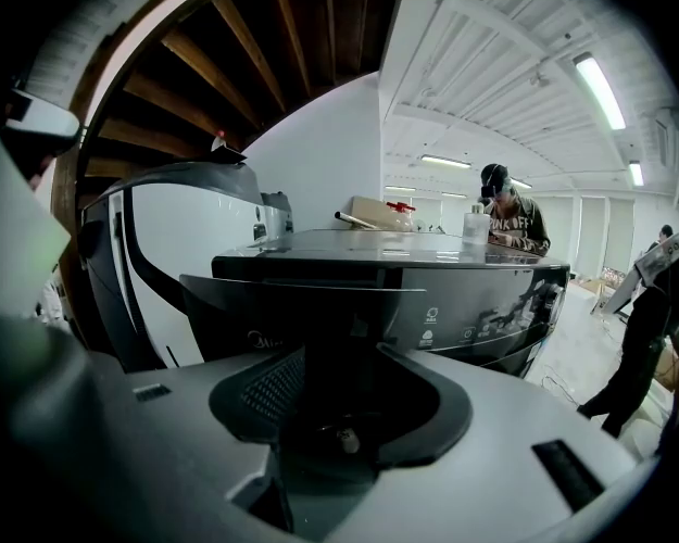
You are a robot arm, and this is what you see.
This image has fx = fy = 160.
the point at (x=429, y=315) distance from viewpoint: 0.144 m
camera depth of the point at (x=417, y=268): 0.137 m
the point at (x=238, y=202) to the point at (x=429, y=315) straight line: 0.491 m
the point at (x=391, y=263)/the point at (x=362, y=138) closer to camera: The point at (x=391, y=263)
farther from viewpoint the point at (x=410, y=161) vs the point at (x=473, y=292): The point at (x=410, y=161)
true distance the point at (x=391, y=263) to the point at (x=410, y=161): 4.597 m
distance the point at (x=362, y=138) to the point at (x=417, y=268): 1.703 m
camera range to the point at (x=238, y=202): 0.385 m
